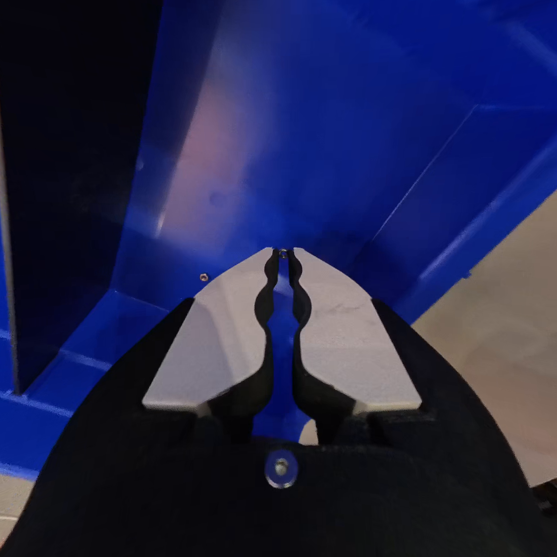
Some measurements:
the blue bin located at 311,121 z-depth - 124 millimeters
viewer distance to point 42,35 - 66 millimeters
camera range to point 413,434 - 58 millimeters
